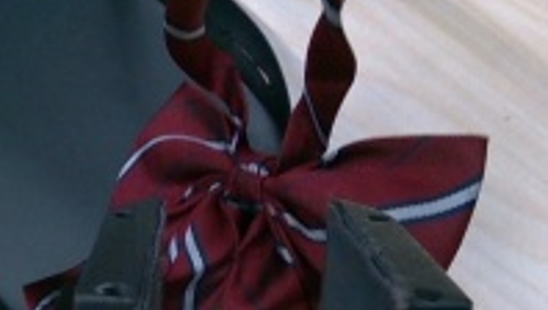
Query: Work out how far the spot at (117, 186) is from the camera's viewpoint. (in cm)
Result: The camera is 22.6 centimetres from the spot at (117, 186).
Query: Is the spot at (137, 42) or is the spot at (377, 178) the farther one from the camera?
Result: The spot at (137, 42) is the more distant one.
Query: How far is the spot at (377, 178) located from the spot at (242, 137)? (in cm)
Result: 5.2 centimetres
